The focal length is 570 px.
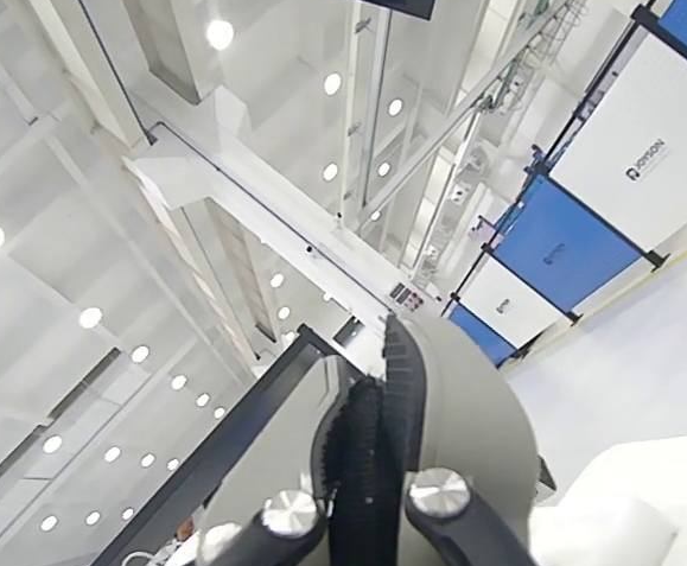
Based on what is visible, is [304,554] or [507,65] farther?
[507,65]

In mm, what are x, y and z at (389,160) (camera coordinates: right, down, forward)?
(513, -1357, 6429)

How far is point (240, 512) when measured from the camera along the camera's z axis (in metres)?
0.087

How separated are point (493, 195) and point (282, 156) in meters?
2.118

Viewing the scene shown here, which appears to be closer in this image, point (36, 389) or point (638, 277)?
point (638, 277)

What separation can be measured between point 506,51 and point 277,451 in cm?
607.3

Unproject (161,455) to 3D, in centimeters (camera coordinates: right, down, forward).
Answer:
(-211.8, 197.2, 659.8)

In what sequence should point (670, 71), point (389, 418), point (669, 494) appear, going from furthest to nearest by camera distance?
point (670, 71) > point (669, 494) > point (389, 418)

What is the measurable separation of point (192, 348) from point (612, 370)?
15.741ft

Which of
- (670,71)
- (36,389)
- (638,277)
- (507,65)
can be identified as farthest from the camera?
(507,65)

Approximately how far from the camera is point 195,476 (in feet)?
3.436

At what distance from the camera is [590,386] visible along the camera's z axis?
2951 mm

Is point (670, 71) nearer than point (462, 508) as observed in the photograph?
No

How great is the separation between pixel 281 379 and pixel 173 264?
15.925 ft

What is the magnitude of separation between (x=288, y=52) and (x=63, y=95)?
1904mm

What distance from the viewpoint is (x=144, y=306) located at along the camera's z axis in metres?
5.759

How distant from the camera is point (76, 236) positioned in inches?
187.35

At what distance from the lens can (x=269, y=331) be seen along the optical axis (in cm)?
647.3

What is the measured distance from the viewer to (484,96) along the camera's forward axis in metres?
5.824

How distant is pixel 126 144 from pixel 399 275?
2.125m

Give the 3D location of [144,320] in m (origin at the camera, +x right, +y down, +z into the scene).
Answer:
(-1.986, 0.365, 5.842)

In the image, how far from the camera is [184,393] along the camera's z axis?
6.520m

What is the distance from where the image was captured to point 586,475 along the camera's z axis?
0.633 metres
